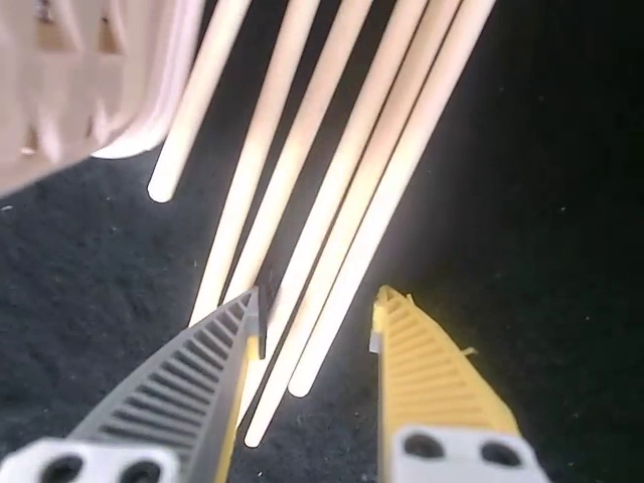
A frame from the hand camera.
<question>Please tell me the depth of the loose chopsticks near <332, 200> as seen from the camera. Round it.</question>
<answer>around 12 centimeters</answer>
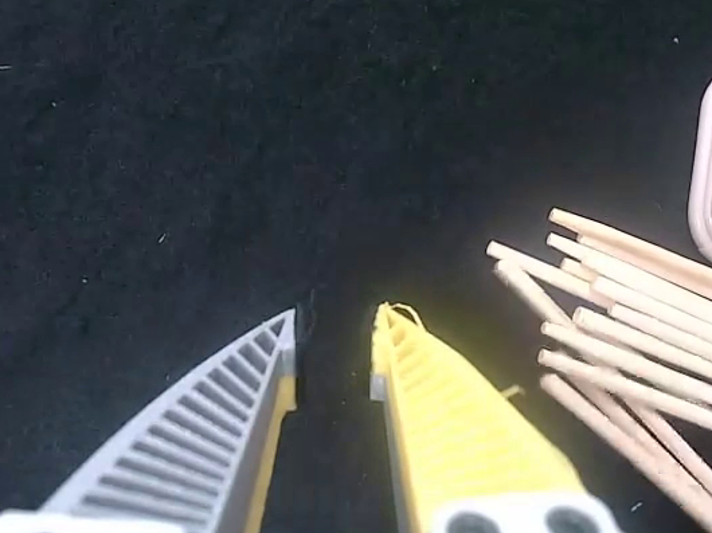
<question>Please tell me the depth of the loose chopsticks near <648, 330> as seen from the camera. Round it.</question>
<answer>around 20 centimeters</answer>
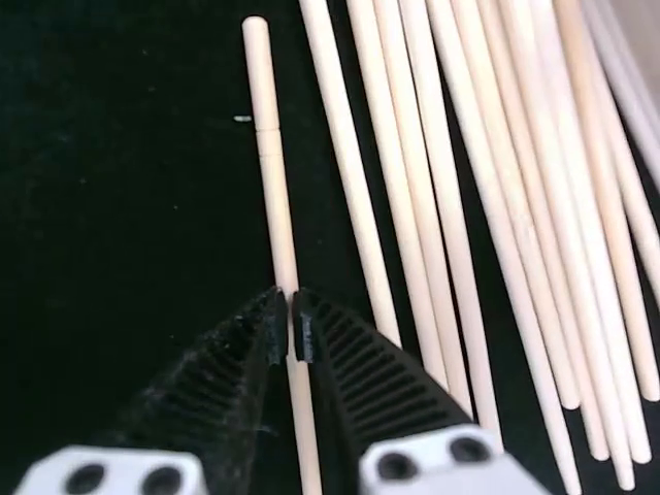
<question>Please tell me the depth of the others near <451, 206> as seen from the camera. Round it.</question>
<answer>around 12 centimeters</answer>
